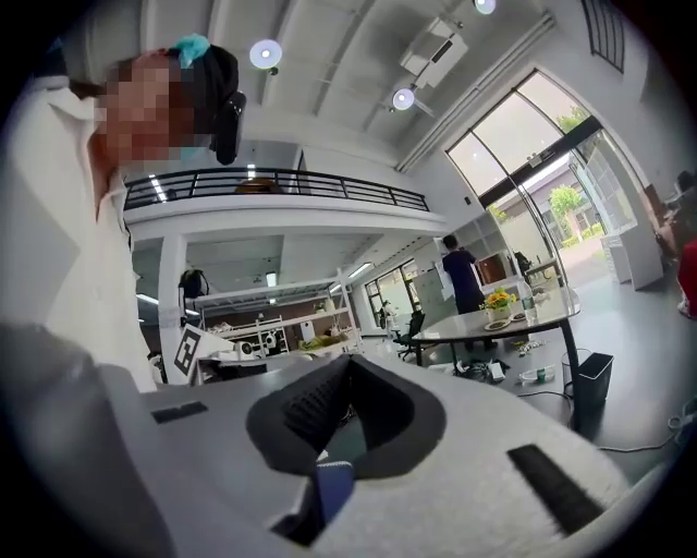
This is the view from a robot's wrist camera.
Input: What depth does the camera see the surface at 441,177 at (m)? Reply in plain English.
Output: Depth: 3.76m.
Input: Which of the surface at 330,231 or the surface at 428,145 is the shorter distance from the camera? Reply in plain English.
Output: Going with the surface at 330,231.
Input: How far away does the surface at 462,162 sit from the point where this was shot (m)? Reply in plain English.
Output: 3.38m from the camera.
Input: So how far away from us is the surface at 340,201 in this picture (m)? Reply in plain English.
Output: Maybe 2.54m.
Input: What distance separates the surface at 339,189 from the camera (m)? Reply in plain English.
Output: The camera is 3.12m from the surface at 339,189.
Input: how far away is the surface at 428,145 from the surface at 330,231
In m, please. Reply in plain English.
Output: Roughly 3.95m in a straight line.
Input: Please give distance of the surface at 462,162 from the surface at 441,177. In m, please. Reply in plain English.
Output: Estimated: 0.70m.
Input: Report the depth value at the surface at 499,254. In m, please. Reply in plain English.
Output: The depth is 2.67m.
